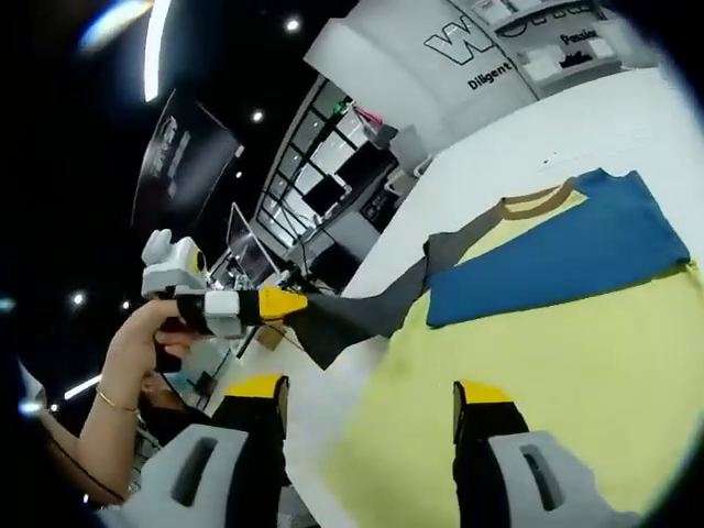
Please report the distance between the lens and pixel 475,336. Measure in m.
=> 0.201
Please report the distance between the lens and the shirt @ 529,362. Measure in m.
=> 0.139
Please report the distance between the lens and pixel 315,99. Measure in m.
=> 2.921
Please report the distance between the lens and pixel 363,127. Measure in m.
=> 2.213
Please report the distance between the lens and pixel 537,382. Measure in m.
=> 0.122
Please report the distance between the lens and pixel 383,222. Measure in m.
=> 2.187
